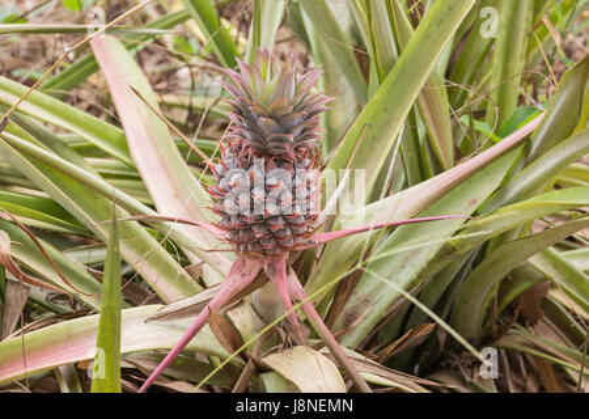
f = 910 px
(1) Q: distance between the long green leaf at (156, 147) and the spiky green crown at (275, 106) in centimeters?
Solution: 29.4
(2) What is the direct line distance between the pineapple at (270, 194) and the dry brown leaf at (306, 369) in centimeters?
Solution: 17.7
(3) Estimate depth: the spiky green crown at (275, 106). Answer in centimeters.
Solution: 79.2
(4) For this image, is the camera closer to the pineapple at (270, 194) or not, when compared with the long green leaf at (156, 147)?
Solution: yes
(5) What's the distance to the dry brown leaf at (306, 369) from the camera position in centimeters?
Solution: 86.1
